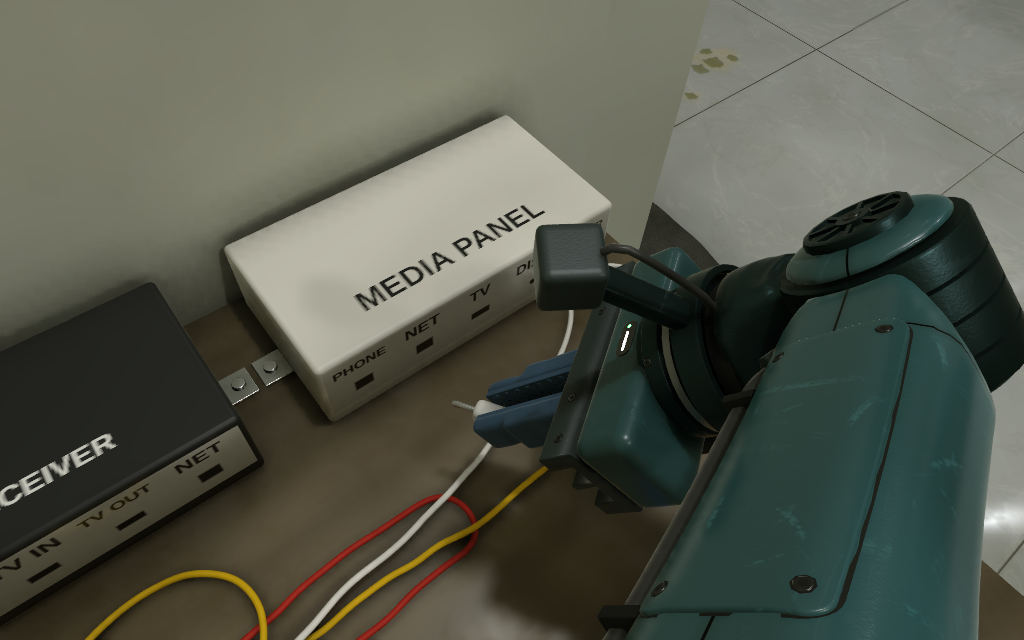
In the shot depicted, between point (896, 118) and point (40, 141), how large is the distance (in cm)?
217.0

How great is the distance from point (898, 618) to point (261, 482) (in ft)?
1.35

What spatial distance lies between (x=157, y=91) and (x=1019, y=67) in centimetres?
260.3

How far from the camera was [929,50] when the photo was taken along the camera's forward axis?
222.0cm

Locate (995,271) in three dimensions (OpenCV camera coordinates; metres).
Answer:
(0.147, -0.015, 0.214)

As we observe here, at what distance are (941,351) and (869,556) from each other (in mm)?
75

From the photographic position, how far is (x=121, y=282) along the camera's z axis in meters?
0.46

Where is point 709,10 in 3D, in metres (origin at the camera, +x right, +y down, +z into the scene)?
(0.644, -1.010, 2.301)

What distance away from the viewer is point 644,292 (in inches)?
10.15

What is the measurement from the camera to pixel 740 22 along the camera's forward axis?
2.27 meters

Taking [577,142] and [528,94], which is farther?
[577,142]

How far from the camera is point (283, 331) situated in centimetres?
44.7

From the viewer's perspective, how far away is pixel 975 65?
2.18 m

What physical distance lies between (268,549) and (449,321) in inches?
7.21

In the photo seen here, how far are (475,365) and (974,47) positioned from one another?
245.6 cm

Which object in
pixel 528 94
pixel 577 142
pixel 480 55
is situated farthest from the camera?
pixel 577 142

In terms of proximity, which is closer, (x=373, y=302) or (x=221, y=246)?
(x=373, y=302)

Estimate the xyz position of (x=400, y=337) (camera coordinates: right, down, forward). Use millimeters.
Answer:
(-73, 11, 460)

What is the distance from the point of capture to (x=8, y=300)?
42.1cm

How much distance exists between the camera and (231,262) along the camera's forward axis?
482mm

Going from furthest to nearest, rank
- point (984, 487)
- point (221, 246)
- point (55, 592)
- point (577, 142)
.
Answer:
point (577, 142), point (221, 246), point (55, 592), point (984, 487)

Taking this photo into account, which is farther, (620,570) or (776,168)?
(776,168)

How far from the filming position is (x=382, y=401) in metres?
0.49
